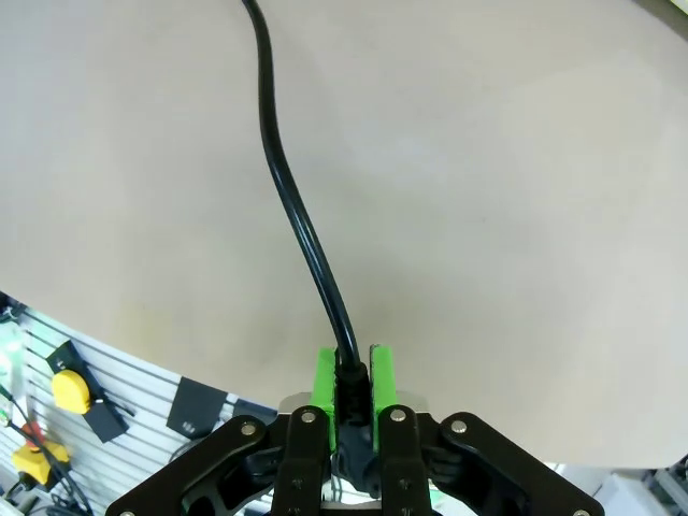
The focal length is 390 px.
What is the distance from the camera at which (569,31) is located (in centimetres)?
21.7

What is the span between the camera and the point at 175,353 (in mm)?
272

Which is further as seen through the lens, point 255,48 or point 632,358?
point 632,358

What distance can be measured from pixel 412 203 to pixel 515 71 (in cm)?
12.1

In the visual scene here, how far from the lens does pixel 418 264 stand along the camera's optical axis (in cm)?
25.4

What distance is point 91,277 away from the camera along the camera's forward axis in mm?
263

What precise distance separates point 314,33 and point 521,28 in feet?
0.483

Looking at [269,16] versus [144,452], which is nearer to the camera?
[269,16]

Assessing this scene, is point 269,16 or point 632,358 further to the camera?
point 632,358

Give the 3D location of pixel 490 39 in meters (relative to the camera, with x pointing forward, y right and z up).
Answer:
(0.223, 0.100, 0.157)

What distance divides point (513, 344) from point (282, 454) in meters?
0.219

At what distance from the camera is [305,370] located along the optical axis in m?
0.271

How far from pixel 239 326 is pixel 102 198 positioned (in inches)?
5.67

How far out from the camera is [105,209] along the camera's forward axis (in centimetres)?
25.3

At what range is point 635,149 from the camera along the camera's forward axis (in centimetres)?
23.2

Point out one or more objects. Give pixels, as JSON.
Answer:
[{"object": "cable", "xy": [296, 215]}]

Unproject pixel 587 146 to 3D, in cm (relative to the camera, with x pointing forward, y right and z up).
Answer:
(23.5, 17.6, 8.7)

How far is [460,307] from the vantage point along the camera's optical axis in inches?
10.21
